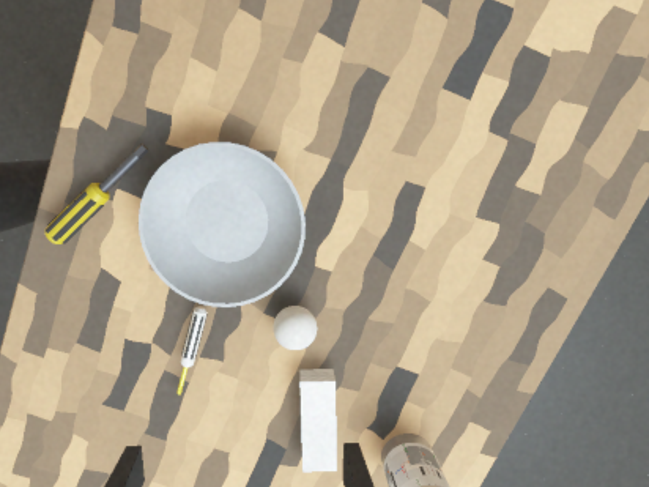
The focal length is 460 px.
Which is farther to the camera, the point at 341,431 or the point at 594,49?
the point at 341,431

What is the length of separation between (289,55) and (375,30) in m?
0.073

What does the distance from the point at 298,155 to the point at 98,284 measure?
0.221 metres

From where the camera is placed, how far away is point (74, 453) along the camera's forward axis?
0.449 metres

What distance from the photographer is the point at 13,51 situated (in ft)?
3.188

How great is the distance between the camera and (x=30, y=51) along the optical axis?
975mm

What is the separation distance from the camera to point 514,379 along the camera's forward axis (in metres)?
0.467

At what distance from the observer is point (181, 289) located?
0.388m

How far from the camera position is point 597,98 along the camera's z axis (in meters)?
0.417

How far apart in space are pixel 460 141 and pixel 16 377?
0.475 metres

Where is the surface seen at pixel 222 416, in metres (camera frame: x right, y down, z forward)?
(-0.104, 0.175, 0.453)

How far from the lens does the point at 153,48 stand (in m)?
0.378

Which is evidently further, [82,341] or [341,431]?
[341,431]

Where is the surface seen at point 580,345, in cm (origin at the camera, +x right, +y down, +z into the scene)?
(63.5, 26.0, 122.3)

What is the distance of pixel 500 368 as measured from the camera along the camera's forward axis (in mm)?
464

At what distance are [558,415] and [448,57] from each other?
1166 mm
